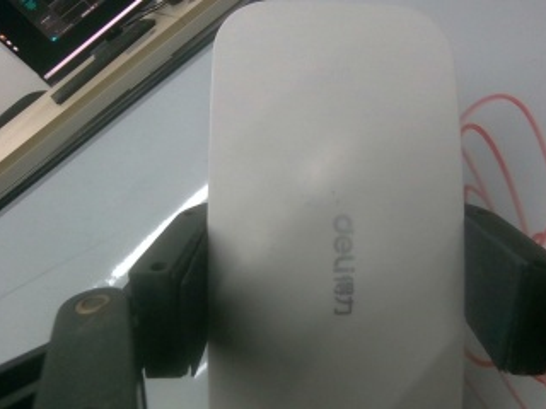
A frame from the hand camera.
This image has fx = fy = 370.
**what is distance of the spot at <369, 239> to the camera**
The estimated depth of the spot at <369, 239> from the camera is 0.086 meters.

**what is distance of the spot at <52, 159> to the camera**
The estimated depth of the spot at <52, 159> from the camera is 1.039 meters.

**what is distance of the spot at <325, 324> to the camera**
The estimated depth of the spot at <325, 324> from the camera is 0.086 meters.

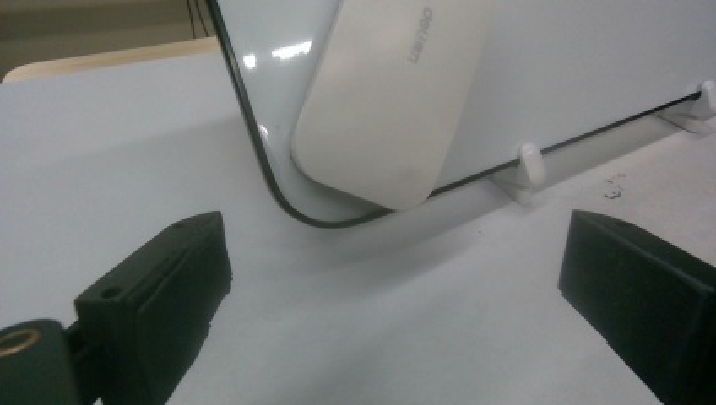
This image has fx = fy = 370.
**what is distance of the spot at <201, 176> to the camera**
The estimated depth of the spot at <201, 176> from the camera is 0.230 meters.

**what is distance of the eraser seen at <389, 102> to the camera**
The estimated depth of the eraser seen at <389, 102> from the camera is 0.145 meters.

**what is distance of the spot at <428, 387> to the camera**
The estimated depth of the spot at <428, 387> from the camera is 0.146 meters.

